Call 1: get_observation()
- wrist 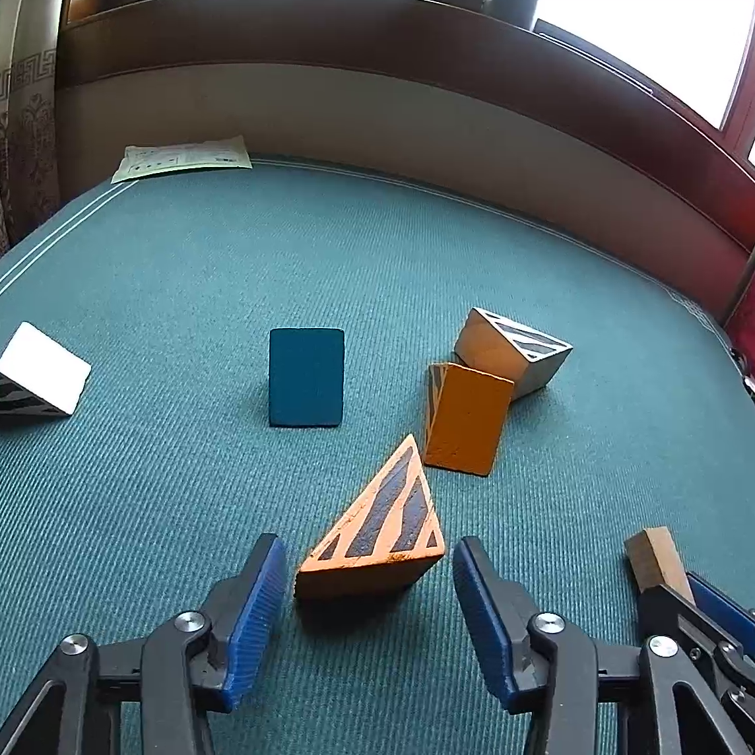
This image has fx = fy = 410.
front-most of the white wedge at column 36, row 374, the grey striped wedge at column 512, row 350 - the white wedge
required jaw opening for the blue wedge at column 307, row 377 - 3 cm
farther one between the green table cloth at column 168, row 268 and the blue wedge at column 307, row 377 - the green table cloth
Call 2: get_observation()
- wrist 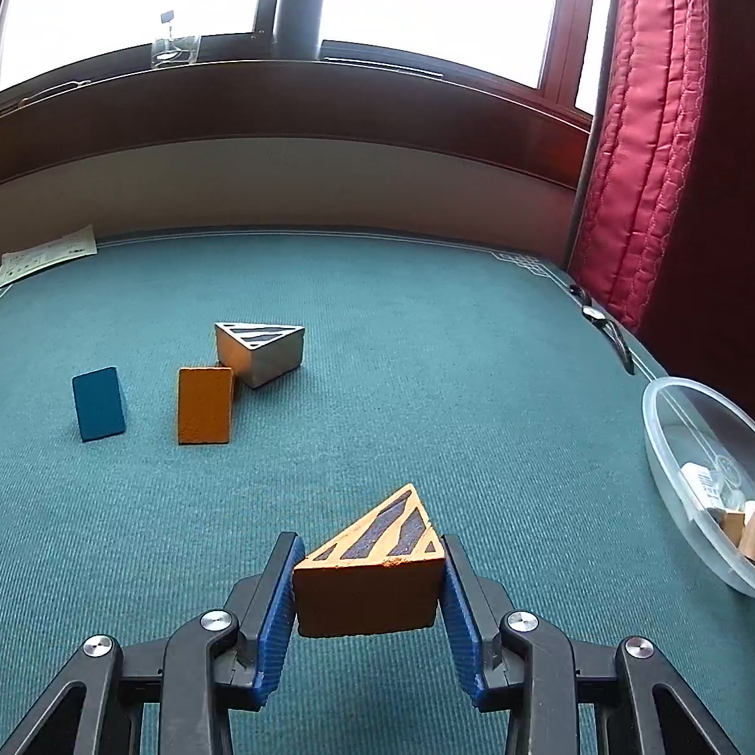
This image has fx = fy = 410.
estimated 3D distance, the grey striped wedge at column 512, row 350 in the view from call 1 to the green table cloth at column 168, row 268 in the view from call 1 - 20 cm
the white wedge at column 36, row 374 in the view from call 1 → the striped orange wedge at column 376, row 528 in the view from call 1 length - 15 cm
